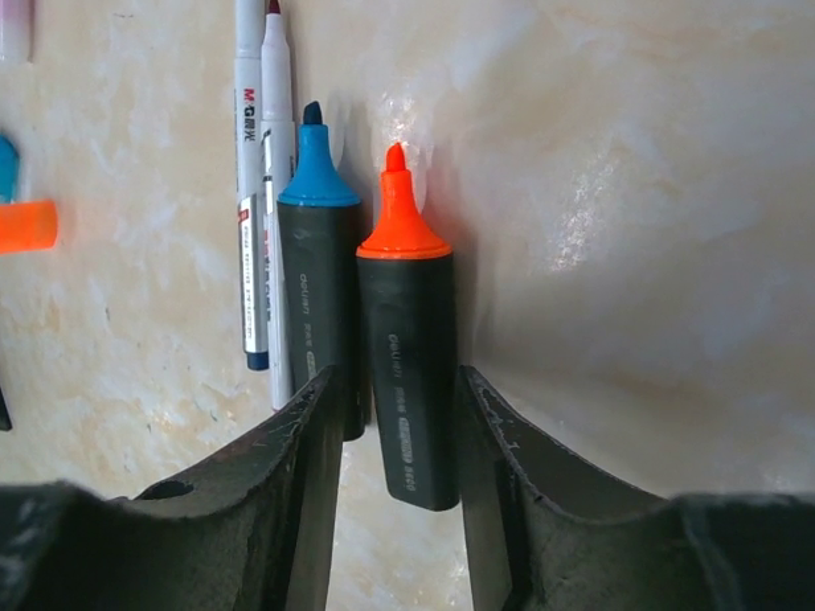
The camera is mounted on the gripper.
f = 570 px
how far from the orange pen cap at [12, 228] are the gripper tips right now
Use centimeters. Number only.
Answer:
21.6
